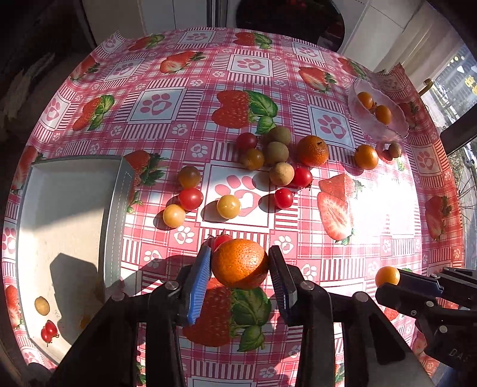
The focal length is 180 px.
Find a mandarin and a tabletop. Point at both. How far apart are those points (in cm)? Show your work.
Mandarin: at (240, 263), depth ≈ 10.8 cm
Tabletop: at (298, 59), depth ≈ 28.3 cm
Difference across the image ≈ 35.7 cm
Depth difference = 28.3 − 10.8 = 17.5 cm
Straight-line distance = √(difference across the image² + depth difference²) = √(35.7² + 17.5²) = 39.8 cm
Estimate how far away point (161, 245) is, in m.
0.170
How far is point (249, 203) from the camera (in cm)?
19.1
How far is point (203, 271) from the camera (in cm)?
9.5
